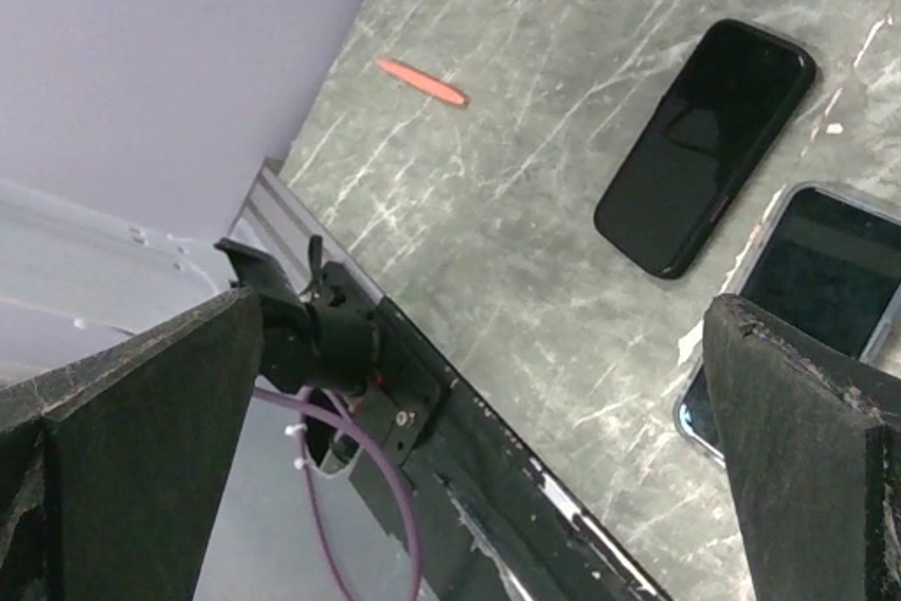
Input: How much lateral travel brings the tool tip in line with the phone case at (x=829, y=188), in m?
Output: 0.171m right
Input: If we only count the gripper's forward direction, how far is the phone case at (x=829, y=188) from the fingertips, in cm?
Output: 18.3cm
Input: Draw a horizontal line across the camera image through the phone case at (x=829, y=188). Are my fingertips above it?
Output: no
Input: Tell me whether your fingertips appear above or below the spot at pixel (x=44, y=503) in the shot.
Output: above
